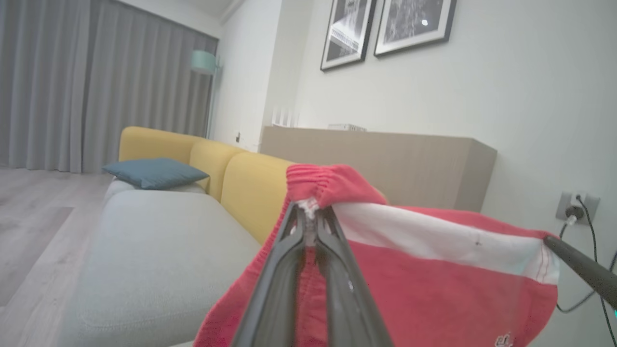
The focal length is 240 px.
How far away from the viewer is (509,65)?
83.0 centimetres

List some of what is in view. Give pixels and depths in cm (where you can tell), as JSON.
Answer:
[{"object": "plugged socket", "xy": [574, 206]}, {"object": "blue cushion", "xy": [154, 172], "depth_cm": 149.1}, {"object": "garment", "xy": [434, 280], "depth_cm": 13.7}, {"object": "wooden wall ledge", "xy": [385, 164], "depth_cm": 94.6}]

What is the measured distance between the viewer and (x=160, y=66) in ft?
10.07

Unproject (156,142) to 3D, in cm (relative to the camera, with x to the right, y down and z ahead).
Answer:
(-160.6, -43.9, 246.6)

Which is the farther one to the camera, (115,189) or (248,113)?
(248,113)

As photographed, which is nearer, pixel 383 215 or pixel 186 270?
pixel 383 215

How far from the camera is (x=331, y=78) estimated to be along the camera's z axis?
168.3 cm

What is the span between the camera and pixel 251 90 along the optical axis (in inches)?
85.27

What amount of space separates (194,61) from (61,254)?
2.51 metres

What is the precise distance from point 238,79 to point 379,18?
5.444 ft

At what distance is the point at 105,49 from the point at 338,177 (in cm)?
393.6

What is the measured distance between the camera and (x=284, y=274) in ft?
0.22

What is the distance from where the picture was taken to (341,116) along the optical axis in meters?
1.57

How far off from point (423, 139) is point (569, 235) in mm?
491

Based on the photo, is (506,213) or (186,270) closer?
(186,270)

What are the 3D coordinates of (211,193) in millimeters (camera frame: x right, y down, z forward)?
(-717, 77, 1748)

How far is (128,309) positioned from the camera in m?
0.49

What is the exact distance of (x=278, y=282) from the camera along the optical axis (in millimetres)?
65
